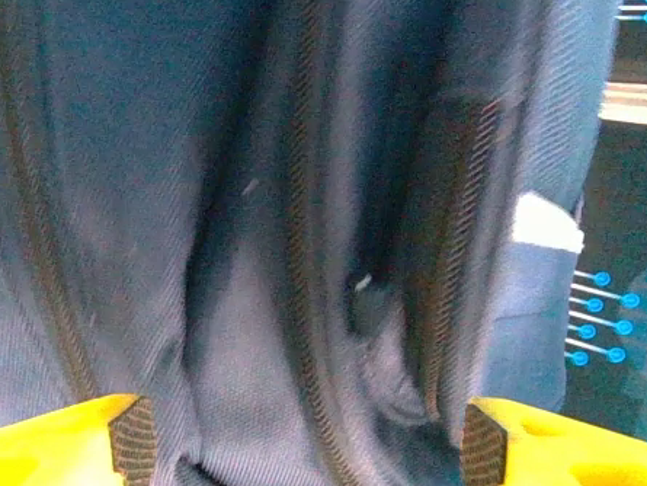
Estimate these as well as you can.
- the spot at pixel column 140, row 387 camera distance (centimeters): 13.0
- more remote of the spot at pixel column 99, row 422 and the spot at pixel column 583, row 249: spot at pixel column 583, row 249
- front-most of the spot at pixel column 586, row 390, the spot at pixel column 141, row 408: spot at pixel column 141, row 408
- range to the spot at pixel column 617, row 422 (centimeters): 73.0
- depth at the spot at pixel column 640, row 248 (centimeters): 76.7
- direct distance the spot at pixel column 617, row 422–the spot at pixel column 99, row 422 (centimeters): 78.9
